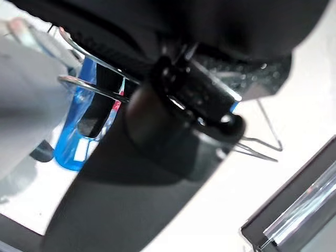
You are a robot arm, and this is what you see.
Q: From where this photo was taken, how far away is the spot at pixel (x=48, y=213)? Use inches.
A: 20.2
